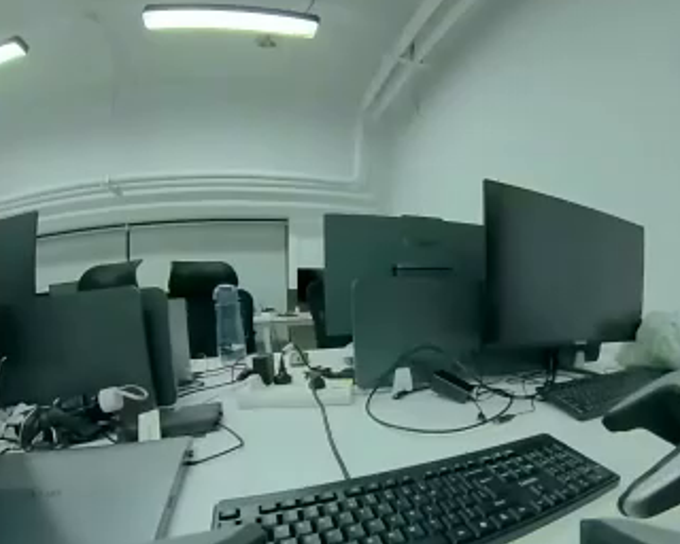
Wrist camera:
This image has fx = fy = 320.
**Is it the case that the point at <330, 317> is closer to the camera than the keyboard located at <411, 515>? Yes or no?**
no

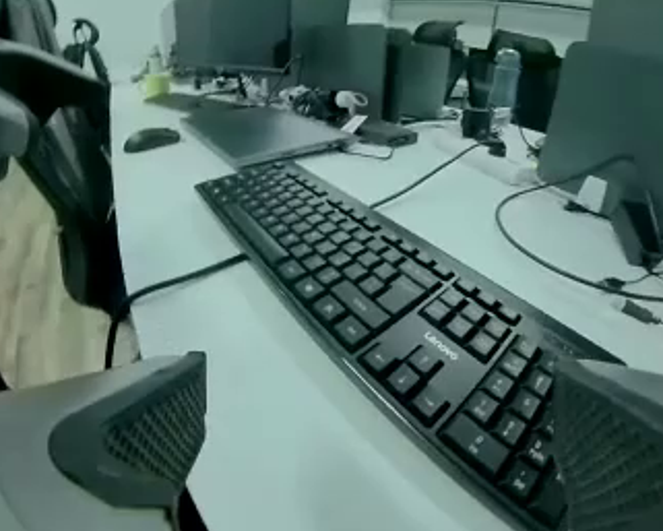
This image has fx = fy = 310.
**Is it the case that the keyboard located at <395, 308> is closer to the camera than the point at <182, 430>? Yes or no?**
no

